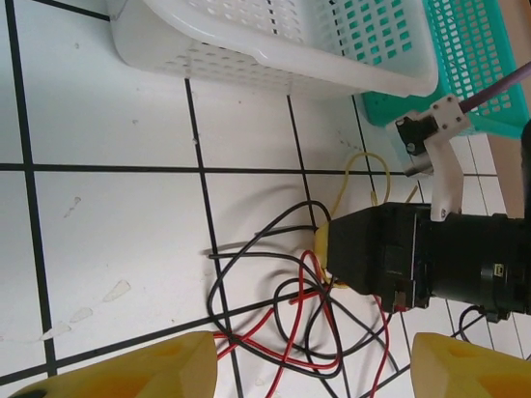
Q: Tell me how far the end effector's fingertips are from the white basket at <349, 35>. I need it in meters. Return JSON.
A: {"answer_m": 0.332}
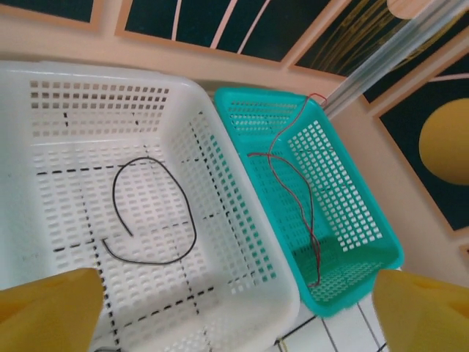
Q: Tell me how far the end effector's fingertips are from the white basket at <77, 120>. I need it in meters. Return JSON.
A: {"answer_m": 0.358}
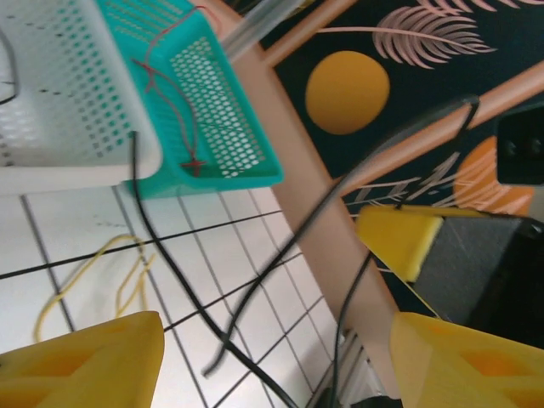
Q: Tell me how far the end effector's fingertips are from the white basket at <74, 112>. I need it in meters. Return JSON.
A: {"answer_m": 0.348}
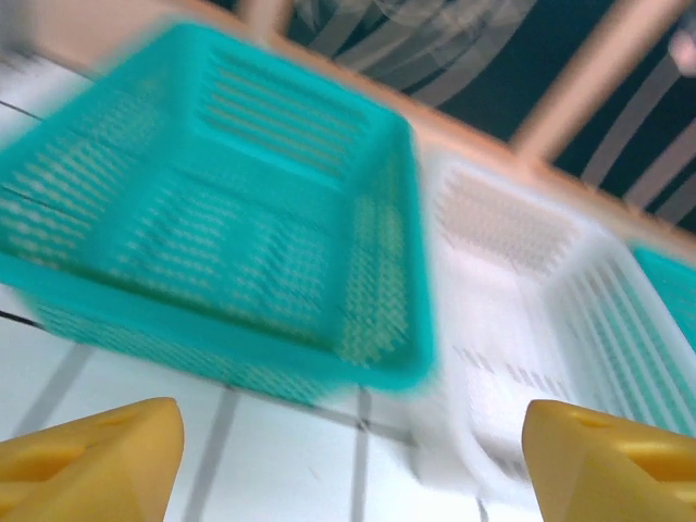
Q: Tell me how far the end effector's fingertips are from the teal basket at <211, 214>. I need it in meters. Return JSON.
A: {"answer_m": 0.337}
